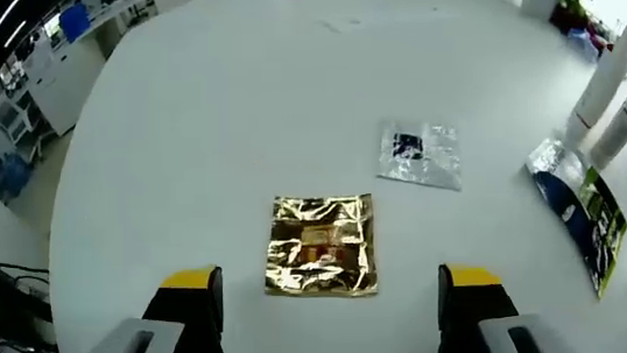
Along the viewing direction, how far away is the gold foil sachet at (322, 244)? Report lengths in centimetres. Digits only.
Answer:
14.1
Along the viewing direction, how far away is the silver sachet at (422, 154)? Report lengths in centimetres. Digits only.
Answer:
17.6
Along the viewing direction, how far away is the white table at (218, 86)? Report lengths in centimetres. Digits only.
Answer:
24.1
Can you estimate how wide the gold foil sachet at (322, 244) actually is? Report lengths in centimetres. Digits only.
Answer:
6.3
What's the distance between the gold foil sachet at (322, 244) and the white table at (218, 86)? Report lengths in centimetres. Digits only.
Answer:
20.0
